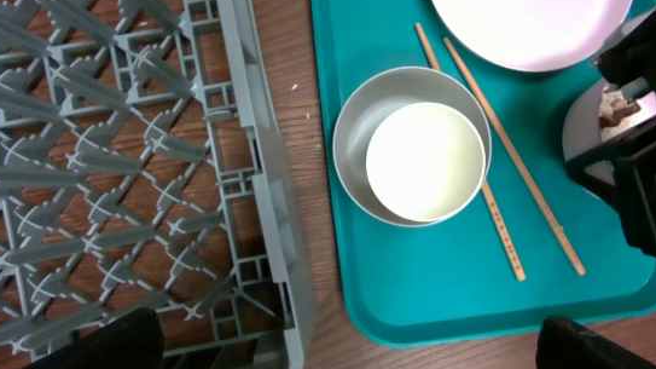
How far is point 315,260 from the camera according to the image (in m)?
0.338

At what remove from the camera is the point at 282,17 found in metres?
0.340

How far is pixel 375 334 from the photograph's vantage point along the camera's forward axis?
32.2 cm

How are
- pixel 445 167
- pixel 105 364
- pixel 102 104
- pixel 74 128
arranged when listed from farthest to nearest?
1. pixel 74 128
2. pixel 102 104
3. pixel 445 167
4. pixel 105 364

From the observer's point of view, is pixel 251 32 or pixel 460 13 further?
pixel 460 13

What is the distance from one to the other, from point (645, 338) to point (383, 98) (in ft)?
1.069

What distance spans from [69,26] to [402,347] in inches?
14.76

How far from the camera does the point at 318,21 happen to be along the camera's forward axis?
32.5 centimetres

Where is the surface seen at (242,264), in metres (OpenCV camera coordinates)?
(-0.069, 0.065, 0.321)

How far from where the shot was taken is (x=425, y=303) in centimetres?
33.5

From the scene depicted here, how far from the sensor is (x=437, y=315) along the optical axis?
33.5 cm

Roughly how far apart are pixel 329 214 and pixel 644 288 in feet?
0.968

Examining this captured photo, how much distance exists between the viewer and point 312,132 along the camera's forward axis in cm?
33.9

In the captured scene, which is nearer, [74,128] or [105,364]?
[105,364]

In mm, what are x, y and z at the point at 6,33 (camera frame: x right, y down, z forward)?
(-217, -102, 279)

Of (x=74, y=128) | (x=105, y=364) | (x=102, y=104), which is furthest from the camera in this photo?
(x=74, y=128)

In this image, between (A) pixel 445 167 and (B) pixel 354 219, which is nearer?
(A) pixel 445 167

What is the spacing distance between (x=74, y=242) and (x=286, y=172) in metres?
0.165

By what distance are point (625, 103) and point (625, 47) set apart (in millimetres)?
65

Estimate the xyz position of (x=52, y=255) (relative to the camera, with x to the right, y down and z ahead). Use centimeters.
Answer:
(-18.9, 4.9, 27.8)

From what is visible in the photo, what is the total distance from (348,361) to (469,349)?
108 millimetres

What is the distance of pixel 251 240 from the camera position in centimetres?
32.9

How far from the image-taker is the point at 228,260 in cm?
32.8
